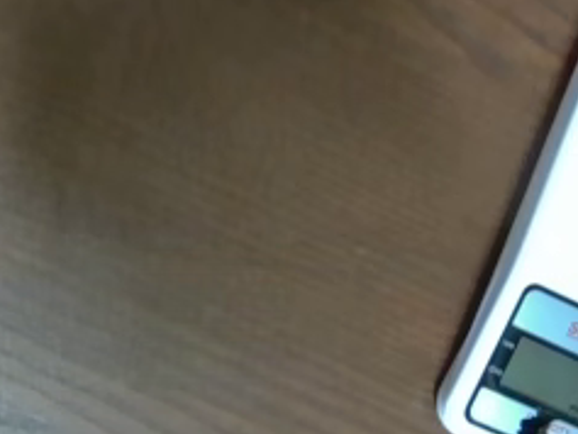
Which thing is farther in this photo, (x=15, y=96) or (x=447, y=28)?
(x=447, y=28)

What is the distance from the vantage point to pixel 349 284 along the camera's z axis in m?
0.300

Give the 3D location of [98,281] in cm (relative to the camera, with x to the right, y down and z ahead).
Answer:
(-6.6, 2.3, 26.9)

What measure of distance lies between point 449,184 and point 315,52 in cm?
7.1

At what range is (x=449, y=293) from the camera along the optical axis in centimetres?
31.3

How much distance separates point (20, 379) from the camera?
0.855 ft

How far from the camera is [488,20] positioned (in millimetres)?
319

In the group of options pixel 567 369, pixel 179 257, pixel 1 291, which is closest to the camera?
pixel 1 291

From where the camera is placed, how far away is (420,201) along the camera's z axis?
309 millimetres

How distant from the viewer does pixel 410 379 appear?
30.8 cm

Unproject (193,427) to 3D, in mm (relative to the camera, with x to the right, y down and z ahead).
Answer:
(-34, 75, 281)

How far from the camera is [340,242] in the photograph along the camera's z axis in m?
0.299

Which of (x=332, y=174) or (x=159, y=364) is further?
(x=332, y=174)

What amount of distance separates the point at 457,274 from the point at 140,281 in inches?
4.74

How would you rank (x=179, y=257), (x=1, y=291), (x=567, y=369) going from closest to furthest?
(x=1, y=291) → (x=179, y=257) → (x=567, y=369)

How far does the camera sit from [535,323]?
0.986 ft

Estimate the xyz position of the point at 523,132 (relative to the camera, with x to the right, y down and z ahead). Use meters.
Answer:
(0.087, -0.032, 0.323)

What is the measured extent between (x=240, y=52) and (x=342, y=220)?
72 mm

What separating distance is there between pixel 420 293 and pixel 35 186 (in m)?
0.147

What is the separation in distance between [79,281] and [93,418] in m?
0.048

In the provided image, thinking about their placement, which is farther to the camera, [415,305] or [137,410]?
[415,305]

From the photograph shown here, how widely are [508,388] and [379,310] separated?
0.170 ft

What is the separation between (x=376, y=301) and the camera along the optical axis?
0.303 m
